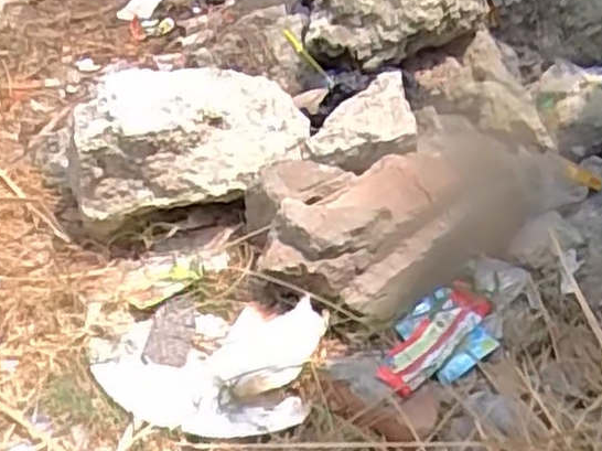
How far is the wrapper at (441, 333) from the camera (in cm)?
100.0
